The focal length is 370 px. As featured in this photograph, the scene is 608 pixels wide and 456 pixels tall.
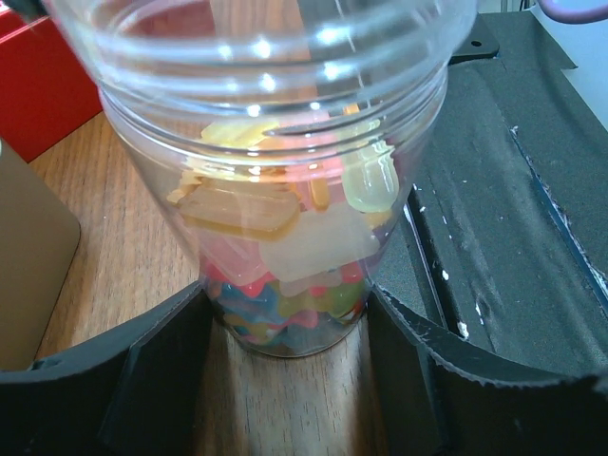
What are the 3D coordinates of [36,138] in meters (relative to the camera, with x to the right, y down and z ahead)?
(-0.138, -0.047, 0.185)

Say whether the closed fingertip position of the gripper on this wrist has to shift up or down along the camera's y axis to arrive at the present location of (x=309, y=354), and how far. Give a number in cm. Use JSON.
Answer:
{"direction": "down", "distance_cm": 2.2}

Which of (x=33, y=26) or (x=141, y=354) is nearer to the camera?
(x=141, y=354)

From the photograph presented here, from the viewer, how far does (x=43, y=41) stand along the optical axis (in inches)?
6.61

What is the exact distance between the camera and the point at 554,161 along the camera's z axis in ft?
0.609

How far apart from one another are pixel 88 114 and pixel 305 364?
0.584 feet

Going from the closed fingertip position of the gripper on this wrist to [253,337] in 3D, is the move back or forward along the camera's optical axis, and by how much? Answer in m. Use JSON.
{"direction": "back", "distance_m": 0.022}

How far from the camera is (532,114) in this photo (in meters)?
0.203

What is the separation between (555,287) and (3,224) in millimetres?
207

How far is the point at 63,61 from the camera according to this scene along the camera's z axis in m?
0.179

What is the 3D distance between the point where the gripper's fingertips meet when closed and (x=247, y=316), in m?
0.037

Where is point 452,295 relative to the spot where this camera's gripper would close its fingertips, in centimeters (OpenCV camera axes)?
(6.7, 0.2, 0.4)

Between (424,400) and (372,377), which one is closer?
(424,400)

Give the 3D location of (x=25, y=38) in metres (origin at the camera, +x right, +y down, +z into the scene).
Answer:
(-0.125, -0.085, 0.162)

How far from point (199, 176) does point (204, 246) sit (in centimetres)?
2.1

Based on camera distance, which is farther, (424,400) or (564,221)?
(564,221)

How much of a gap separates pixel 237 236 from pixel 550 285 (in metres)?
0.137

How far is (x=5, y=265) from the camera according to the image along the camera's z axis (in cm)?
12.3

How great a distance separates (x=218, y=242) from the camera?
0.085 meters

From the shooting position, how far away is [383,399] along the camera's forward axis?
0.118m

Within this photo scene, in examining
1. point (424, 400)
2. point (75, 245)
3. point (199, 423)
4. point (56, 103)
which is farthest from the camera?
point (56, 103)

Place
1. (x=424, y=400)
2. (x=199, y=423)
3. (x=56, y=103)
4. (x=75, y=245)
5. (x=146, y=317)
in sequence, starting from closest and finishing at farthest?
1. (x=424, y=400)
2. (x=146, y=317)
3. (x=199, y=423)
4. (x=75, y=245)
5. (x=56, y=103)

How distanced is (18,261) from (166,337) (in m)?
0.074

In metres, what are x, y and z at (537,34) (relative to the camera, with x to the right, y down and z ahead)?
(0.150, -0.130, 0.242)

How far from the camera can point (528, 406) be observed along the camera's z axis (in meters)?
0.046

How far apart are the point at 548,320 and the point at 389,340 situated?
80 mm

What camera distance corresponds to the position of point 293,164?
0.232ft
